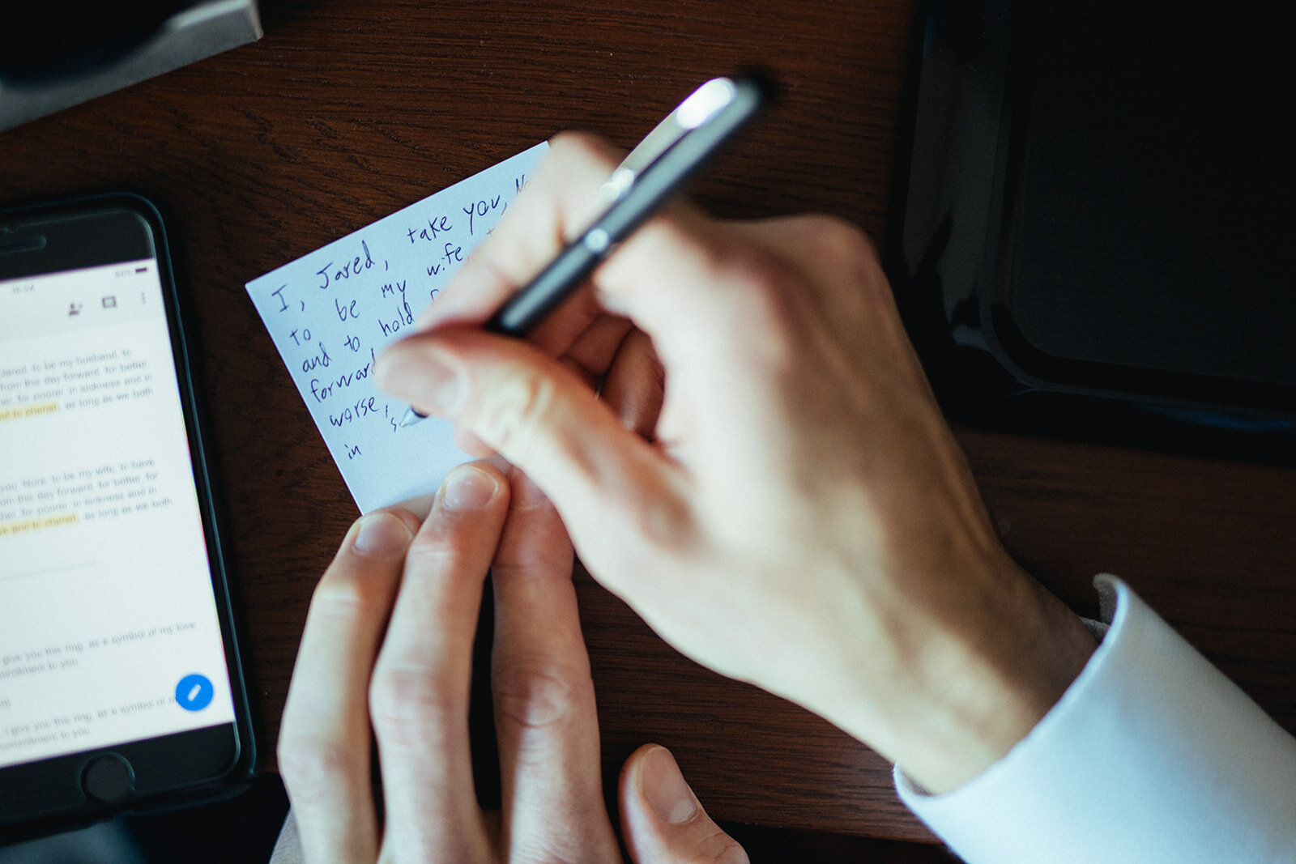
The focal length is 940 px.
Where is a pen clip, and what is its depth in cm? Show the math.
Location: (671, 134)
Edges: (603, 194), (731, 79)
Span in pixels = sqrt((731 - 603)**2 + (194 - 79)**2) = 172 px
Physical span ~ 3.7 cm
Distance = focal length * physical span / span in pixels = 940 * 3.7 / 172 = 20.2 cm
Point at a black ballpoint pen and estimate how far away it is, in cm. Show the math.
Location: (637, 196)
Edges: (411, 423), (753, 74)
Span in pixels = sqrt((753 - 411)**2 + (423 - 74)**2) = 489 px
Physical span ~ 10.6 cm
Distance = focal length * physical span / span in pixels = 940 * 10.6 / 489 = 20.4 cm
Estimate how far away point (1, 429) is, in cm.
26.1
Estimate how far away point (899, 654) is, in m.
0.226
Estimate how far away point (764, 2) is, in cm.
28.3
